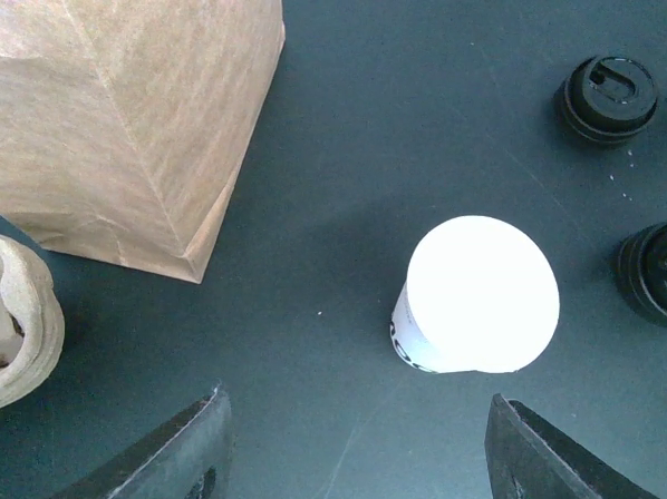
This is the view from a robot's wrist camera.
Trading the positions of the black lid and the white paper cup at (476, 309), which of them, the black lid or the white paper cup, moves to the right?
the white paper cup
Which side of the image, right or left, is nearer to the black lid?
right
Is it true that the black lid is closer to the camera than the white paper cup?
no
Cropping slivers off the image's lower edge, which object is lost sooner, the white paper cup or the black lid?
the white paper cup
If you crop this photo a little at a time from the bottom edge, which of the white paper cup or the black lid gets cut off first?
the white paper cup
